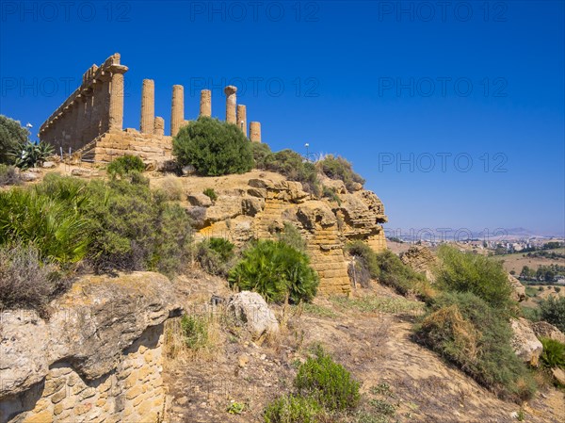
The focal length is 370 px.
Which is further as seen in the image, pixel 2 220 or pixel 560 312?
pixel 560 312

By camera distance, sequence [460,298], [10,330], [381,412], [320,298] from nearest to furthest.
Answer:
[10,330]
[381,412]
[460,298]
[320,298]

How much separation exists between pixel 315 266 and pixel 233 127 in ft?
31.7

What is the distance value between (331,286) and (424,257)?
32.7 ft

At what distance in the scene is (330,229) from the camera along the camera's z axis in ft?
46.5

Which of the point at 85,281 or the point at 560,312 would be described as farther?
the point at 560,312

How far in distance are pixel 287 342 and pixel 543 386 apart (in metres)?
6.98

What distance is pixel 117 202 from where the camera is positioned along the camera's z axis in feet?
19.8

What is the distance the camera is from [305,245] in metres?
13.3

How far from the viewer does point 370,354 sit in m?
7.53

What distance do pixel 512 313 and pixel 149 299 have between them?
11.5 meters

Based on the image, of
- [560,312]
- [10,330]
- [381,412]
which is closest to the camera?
[10,330]

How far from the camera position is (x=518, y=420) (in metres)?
6.64

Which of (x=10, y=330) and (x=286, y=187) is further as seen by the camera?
(x=286, y=187)

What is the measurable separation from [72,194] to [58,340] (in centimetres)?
294

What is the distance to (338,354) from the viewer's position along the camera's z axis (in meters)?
7.16

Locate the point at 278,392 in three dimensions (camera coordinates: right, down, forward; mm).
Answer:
(-61, 2585, 5293)

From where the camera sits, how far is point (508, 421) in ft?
21.1

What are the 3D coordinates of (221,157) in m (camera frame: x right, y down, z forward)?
(-2.89, -2.56, 17.62)

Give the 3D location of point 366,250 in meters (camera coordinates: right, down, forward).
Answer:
(4.00, 1.83, 17.58)

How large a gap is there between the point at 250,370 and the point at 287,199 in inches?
374

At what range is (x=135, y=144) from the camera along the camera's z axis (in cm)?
2139

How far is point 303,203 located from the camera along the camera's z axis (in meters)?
15.0
